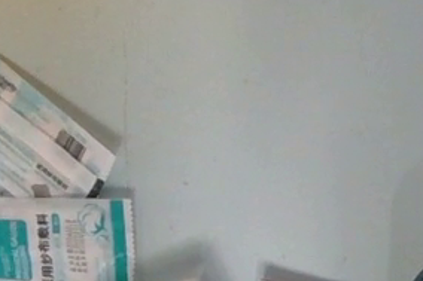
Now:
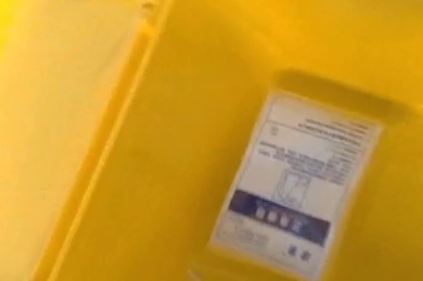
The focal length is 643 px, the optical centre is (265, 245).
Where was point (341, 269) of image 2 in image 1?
out of view
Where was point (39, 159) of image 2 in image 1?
out of view
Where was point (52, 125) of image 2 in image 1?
out of view
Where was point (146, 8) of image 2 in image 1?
out of view
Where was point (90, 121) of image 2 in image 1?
out of view
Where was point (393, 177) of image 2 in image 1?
out of view
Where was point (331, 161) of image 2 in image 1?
out of view
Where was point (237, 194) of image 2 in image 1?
out of view
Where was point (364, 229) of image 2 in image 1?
out of view
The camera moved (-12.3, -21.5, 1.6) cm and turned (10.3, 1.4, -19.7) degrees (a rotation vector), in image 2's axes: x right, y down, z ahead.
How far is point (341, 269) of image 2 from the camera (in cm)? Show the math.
Same point in image 1: out of view, so can't triangulate
Estimated depth ≈ 35.2 cm
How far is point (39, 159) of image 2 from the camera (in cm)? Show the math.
Same point in image 1: out of view, so can't triangulate
Estimated depth ≈ 31.7 cm
